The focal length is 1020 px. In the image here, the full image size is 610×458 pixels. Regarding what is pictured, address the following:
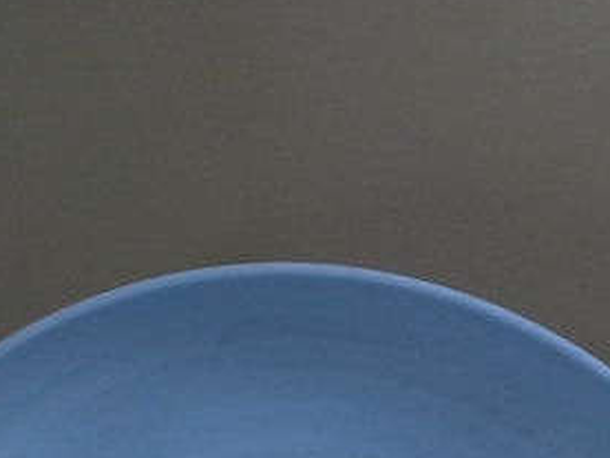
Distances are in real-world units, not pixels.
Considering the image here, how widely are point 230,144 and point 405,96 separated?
43mm

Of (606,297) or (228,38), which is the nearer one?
(606,297)

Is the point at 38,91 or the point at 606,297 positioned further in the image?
the point at 38,91

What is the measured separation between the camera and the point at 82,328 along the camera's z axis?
0.221m

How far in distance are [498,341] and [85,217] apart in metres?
0.106

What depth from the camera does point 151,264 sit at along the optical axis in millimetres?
247

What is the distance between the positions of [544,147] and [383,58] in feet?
0.144

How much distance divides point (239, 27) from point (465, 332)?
9.5 centimetres

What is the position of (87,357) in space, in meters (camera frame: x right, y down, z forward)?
(-0.046, 0.028, 0.225)

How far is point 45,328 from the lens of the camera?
21.9 centimetres

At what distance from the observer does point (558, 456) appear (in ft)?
0.694

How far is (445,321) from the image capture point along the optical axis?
8.23 inches

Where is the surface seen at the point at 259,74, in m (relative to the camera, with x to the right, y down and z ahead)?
(-0.011, -0.037, 0.248)

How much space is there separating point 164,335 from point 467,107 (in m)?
0.086

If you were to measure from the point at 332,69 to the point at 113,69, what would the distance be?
54mm

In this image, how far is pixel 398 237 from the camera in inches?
9.33

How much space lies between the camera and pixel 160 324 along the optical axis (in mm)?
223

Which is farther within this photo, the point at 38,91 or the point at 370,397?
the point at 38,91

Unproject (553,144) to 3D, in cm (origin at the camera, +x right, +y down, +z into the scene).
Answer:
(5.8, -2.0, 23.3)

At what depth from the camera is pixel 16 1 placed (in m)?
0.263

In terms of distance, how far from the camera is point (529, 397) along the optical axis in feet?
0.689
